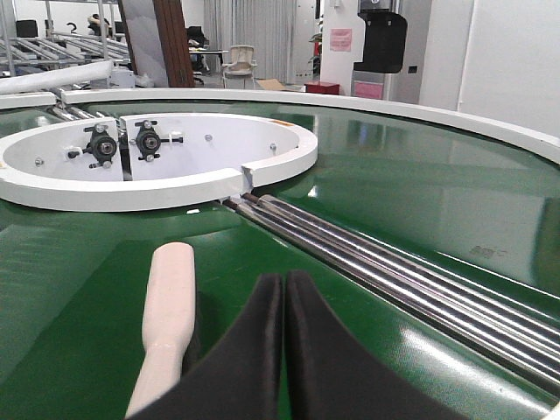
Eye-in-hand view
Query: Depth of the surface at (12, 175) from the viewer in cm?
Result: It's roughly 64.6 cm from the lens.
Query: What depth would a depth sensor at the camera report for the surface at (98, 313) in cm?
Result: 40.6 cm.
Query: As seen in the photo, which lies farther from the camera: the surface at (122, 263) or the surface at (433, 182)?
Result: It's the surface at (433, 182).
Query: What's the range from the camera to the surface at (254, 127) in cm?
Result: Close to 111.3 cm.
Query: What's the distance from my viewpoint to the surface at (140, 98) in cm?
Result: About 162.3 cm from the camera.
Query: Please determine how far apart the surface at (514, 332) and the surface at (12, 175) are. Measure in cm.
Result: About 67.7 cm.
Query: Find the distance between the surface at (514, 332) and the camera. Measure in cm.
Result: I'd estimate 39.3 cm.
